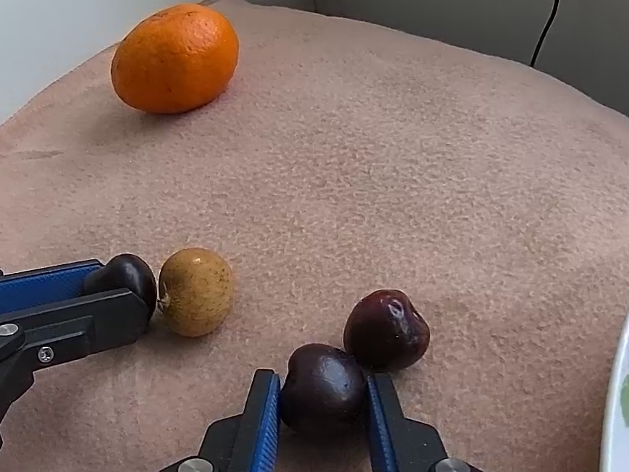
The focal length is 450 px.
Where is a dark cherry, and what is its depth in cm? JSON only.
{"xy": [384, 336], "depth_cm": 12.3}
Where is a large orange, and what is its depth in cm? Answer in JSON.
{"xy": [175, 61], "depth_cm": 20.1}
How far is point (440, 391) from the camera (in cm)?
12.6
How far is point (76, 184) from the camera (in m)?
0.208
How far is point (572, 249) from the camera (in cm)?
14.6
